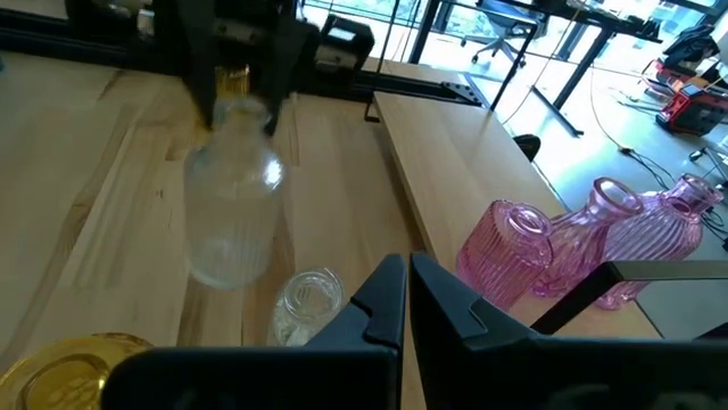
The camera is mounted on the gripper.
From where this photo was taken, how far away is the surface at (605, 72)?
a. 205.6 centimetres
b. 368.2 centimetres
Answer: b
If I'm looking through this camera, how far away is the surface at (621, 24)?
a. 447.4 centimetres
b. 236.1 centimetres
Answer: b
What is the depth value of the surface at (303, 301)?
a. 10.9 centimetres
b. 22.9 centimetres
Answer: b
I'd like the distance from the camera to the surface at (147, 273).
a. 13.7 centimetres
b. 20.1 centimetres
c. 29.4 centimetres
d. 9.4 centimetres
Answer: c
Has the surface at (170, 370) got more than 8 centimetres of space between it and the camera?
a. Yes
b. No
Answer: b
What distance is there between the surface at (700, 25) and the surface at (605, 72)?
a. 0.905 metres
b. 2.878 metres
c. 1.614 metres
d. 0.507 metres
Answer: a
